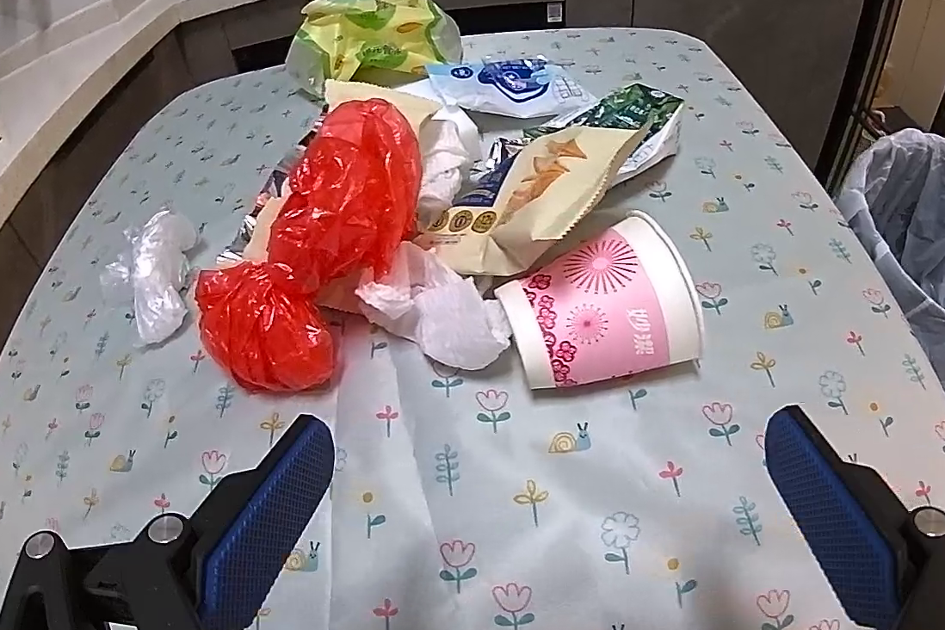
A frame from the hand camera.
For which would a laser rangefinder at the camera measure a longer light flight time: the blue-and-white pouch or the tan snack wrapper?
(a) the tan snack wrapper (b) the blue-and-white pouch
b
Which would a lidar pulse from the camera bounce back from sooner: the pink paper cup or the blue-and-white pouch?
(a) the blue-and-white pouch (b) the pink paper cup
b
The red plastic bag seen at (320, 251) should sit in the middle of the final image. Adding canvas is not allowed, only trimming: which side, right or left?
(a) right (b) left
a
